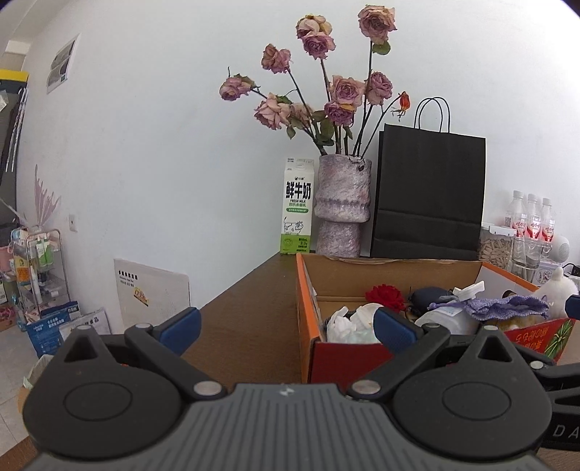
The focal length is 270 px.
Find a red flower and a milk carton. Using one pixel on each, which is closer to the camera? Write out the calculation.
Red flower: pixel (389, 296), depth: about 33.9 cm
Milk carton: pixel (299, 174), depth: about 62.5 cm
Compare the depths: 33.9 < 62.5
Closer to the camera: red flower
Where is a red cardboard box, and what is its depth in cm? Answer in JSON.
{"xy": [329, 283], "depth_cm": 38.7}
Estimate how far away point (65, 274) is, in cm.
116.0
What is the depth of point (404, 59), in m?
0.568
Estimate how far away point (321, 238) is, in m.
0.635
